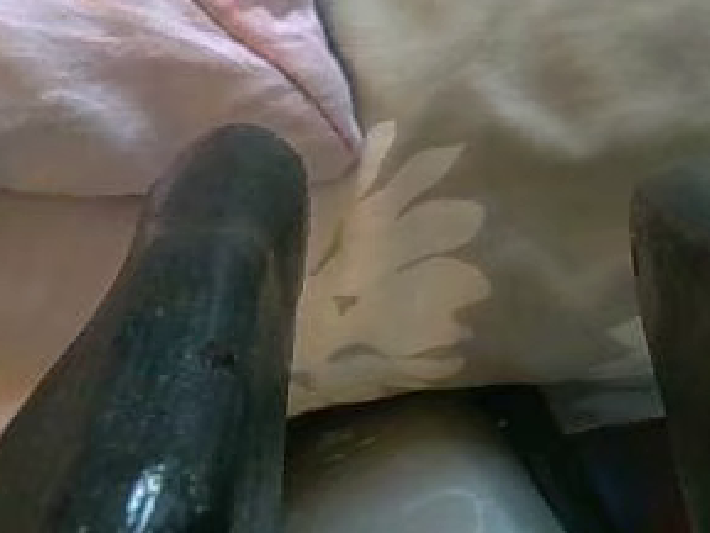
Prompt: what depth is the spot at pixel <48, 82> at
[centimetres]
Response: About 15.7 cm

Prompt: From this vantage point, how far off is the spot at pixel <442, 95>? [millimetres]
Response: About 205 mm

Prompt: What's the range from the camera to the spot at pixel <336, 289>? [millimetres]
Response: About 217 mm

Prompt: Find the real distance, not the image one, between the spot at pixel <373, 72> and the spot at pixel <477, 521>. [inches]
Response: About 3.8 in

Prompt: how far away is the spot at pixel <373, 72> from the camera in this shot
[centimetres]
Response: About 20.6 cm

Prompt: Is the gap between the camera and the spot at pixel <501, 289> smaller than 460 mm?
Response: Yes

